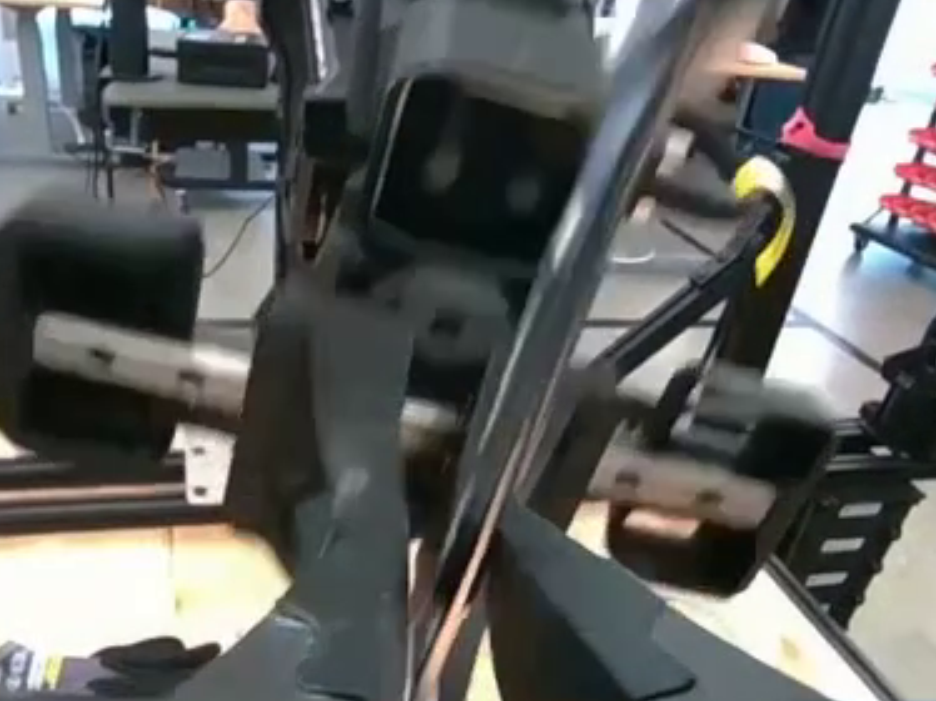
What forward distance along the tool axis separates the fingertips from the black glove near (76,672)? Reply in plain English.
In the pointing direction, the distance still to close between the jaws and the black glove near (76,672) is 27.2 centimetres.
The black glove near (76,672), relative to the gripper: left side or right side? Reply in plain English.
To bring the tool in line with the black glove near (76,672), nudge it left.
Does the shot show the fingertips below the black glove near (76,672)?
No.
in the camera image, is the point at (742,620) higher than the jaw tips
No.
